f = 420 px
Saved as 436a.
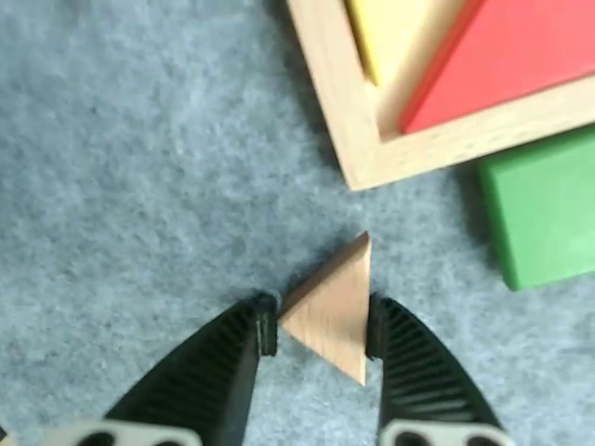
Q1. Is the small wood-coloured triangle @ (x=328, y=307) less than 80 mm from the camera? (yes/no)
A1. No.

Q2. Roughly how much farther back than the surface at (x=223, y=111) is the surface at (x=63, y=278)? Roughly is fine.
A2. 25 mm.

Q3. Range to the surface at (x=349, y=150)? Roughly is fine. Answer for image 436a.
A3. 83 mm.

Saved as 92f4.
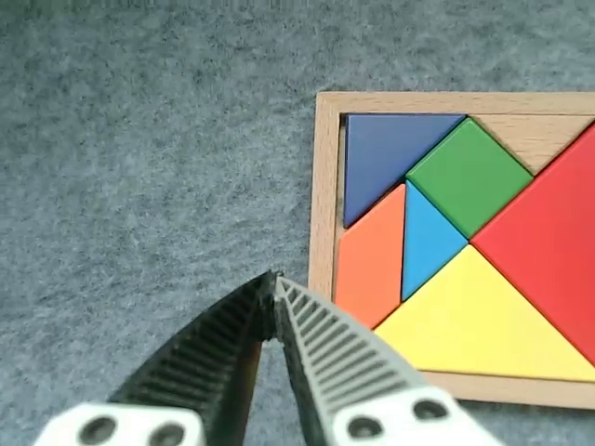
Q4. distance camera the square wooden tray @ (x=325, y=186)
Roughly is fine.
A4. 174 mm.

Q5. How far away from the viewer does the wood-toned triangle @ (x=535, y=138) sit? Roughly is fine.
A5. 165 mm.

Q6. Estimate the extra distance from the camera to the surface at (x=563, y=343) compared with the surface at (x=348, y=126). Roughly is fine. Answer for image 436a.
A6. 30 mm.

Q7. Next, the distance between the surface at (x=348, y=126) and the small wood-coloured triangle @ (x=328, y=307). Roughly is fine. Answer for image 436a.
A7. 46 mm.

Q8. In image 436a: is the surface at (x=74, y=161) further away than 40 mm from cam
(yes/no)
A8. Yes.

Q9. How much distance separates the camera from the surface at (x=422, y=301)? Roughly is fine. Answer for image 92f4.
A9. 163 mm.

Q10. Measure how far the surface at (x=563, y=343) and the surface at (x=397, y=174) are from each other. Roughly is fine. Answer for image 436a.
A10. 70 mm.

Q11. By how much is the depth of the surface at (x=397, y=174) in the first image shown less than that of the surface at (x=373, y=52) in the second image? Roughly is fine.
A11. 102 mm.

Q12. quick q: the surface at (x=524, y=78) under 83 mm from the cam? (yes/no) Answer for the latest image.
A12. No.

